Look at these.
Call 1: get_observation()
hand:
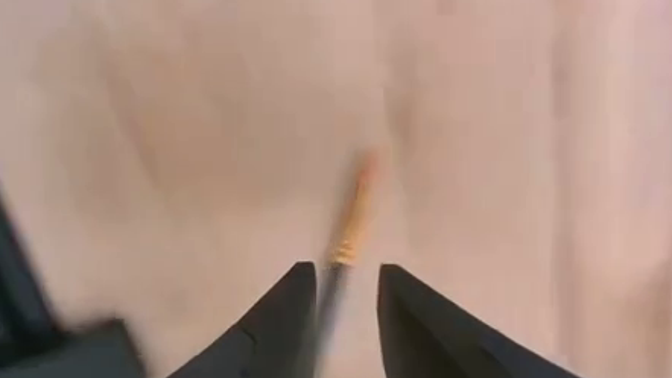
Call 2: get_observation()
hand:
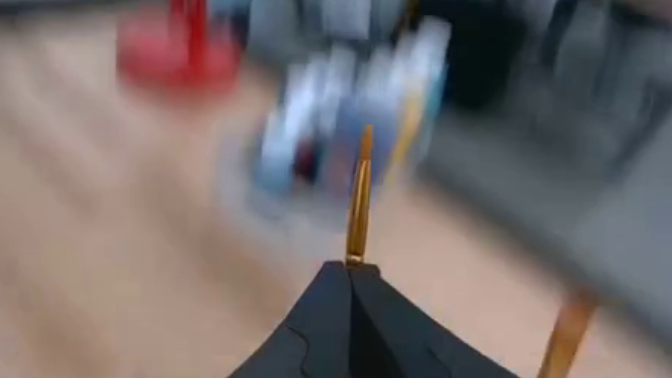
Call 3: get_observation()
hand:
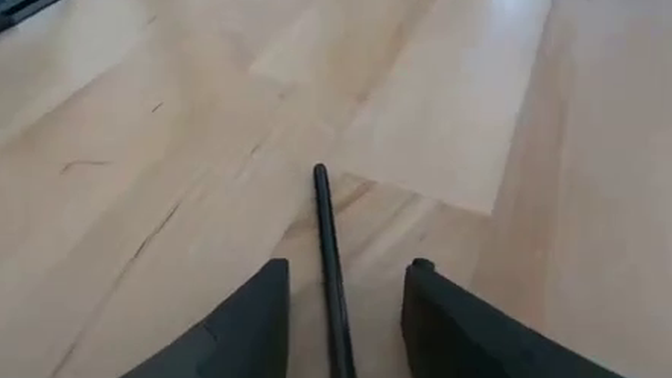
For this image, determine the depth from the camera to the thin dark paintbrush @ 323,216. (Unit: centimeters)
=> roughly 11.9 cm
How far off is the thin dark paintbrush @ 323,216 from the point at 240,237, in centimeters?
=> roughly 2.0 cm
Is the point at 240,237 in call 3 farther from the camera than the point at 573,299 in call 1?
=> no
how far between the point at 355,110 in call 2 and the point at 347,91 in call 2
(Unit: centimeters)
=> roughly 2.8 cm
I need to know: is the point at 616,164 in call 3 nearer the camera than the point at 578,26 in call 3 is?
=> yes
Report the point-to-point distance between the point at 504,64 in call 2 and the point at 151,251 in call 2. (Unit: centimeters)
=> roughly 248.9 cm
